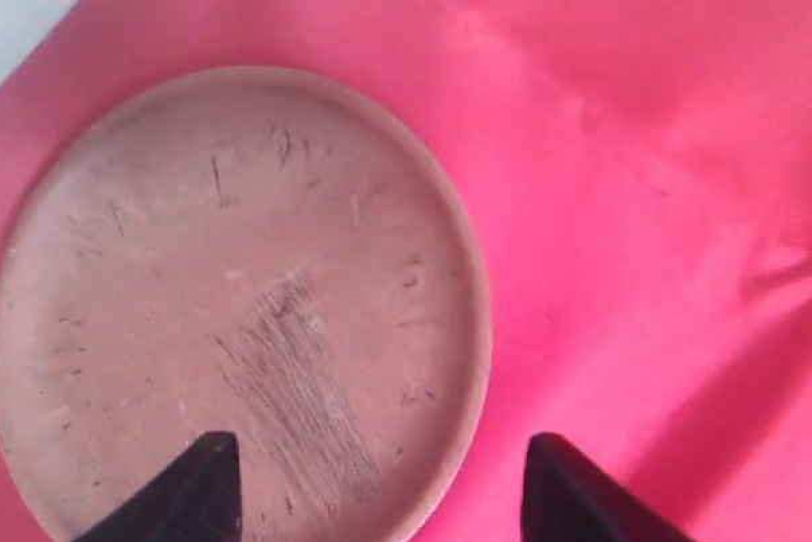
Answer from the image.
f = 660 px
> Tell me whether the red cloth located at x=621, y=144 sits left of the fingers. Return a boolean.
False
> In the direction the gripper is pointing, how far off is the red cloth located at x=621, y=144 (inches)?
Around 2.8 inches
